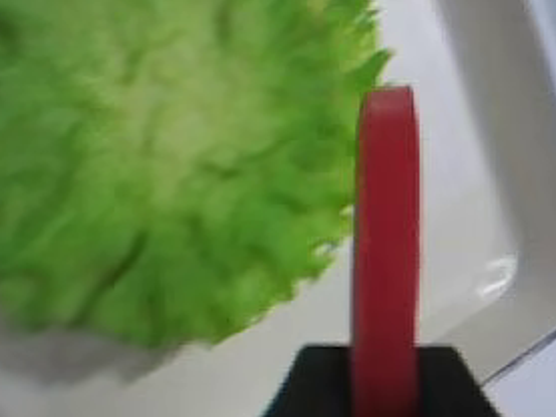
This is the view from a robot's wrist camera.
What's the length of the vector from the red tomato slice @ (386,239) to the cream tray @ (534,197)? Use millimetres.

214

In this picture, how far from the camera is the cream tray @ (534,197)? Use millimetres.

304

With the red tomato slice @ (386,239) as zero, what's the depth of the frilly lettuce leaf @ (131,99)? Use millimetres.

127

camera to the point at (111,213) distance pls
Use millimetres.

224

